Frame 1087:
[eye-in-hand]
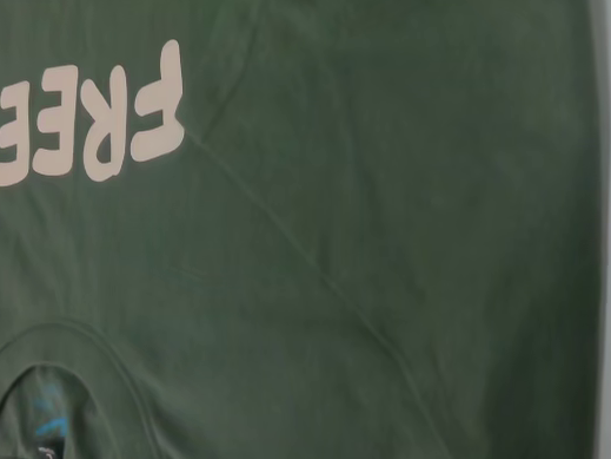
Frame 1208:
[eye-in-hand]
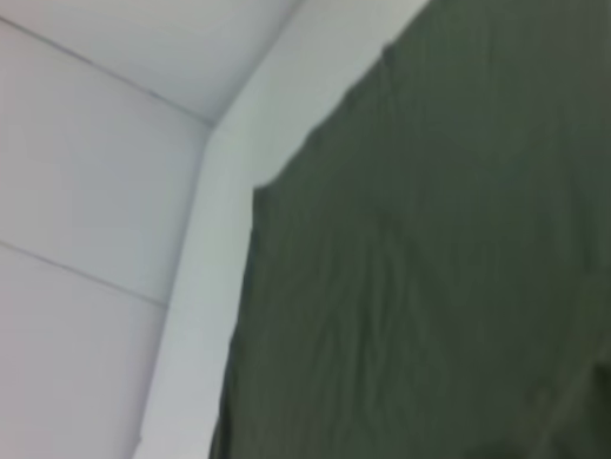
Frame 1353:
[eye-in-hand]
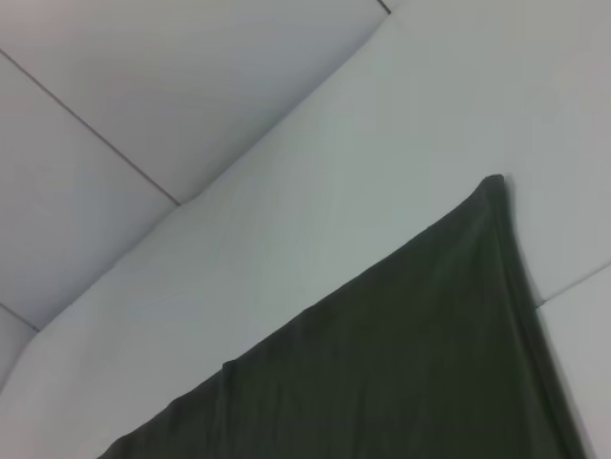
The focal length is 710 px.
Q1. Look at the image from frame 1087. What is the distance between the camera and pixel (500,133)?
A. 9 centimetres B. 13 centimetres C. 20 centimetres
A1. C

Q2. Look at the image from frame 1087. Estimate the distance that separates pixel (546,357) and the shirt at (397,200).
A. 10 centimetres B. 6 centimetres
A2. B

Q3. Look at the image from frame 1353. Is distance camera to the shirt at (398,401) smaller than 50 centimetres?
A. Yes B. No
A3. A

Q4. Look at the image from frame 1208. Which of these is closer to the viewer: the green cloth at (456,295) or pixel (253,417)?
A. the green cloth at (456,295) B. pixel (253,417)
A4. A

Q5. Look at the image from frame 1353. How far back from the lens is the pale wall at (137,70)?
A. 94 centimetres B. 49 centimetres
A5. A

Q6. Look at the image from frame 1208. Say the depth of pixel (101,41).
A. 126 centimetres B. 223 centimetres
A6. A

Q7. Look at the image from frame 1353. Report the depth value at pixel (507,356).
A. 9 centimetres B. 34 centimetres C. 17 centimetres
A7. B

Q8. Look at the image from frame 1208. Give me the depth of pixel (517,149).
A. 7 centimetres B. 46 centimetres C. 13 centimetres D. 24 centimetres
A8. B

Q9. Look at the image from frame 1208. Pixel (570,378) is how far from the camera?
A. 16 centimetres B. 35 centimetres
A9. B

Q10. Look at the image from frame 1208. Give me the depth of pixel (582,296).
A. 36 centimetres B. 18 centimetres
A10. A

